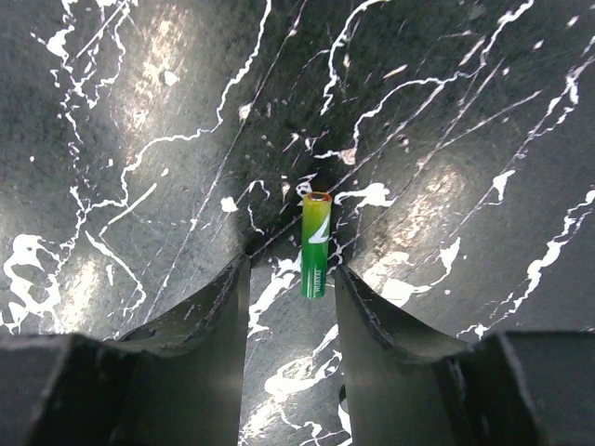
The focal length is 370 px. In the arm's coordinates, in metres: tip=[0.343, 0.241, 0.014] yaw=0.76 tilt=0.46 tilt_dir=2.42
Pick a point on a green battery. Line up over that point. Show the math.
Green battery: pixel (317, 202)
Where the gripper would land: (296, 274)
Gap right in the image ≈ 0.008 m
Gap up in the image ≈ 0.033 m
Image right, in the arm's axes = (cos(yaw), sin(yaw)) = (cos(0.76), sin(0.76)) = (0.725, 0.689)
Image up, in the arm's axes = (-sin(yaw), cos(yaw)) = (-0.689, 0.725)
Move = gap right × image right + gap up × image up = 0.008 × (0.725, 0.689) + 0.033 × (-0.689, 0.725) = (-0.017, 0.029) m
New position = tip + move = (0.343, 0.241) + (-0.017, 0.029) = (0.326, 0.270) m
Distance to move = √((-0.017)² + 0.029²) = 0.034 m
Lined up before the move (within 0.02 m)? 0.034 ≥ 0.02, so no
